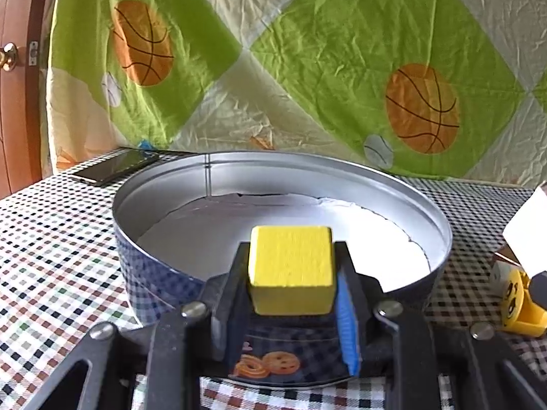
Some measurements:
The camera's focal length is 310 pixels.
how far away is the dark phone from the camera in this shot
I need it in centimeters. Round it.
Approximately 46 cm.

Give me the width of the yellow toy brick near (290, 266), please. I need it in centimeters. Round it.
Approximately 3 cm.

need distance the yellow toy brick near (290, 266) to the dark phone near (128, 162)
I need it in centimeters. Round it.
Approximately 45 cm.

